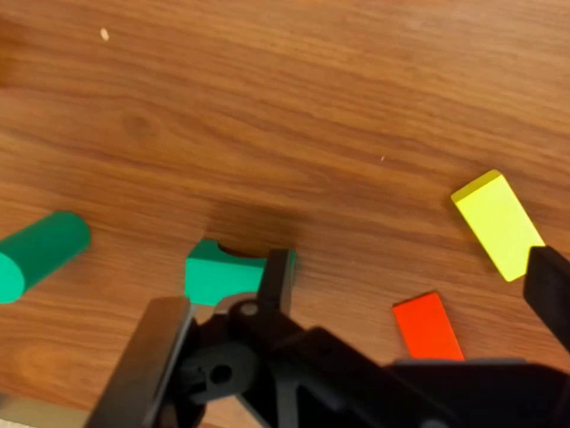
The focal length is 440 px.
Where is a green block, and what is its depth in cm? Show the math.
Location: (224, 275)
Opposite edges: (214, 305), (228, 253)
Size in the image = sqrt((228 - 214)**2 + (305 - 253)**2) = 54 px
True size ~ 3.1 cm
Depth = focal length * true size / size in the image = 440 * 3.1 / 54 = 25.3 cm
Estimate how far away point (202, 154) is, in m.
0.261
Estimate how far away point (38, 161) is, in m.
0.268
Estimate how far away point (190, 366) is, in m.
0.103
